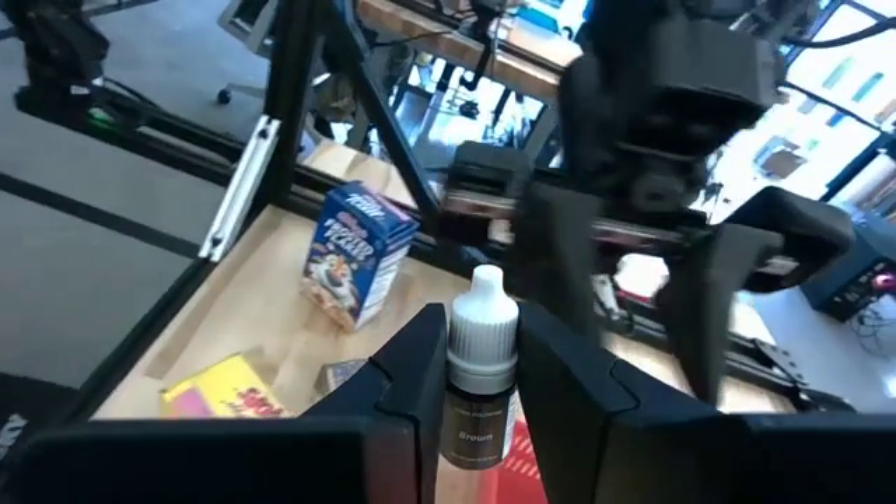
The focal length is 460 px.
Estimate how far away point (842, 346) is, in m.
2.583
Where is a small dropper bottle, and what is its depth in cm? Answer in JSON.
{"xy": [480, 405], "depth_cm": 9.7}
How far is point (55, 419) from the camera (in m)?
0.294
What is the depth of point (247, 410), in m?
0.219
